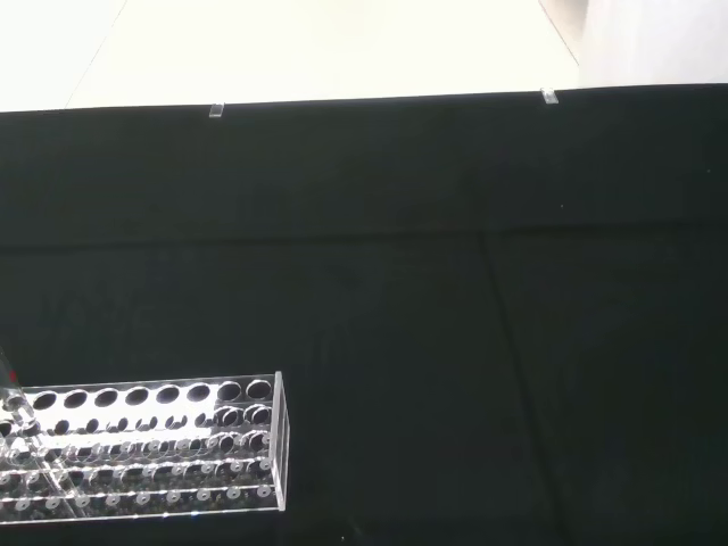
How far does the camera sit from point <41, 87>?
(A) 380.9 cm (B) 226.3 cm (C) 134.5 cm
(B)
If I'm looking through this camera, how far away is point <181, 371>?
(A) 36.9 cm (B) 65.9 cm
(B)
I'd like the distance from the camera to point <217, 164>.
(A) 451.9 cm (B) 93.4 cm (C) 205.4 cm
(B)
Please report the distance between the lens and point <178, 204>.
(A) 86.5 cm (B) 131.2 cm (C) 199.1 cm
(A)
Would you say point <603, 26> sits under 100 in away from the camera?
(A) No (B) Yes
(B)
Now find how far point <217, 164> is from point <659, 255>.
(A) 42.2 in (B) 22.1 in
(B)
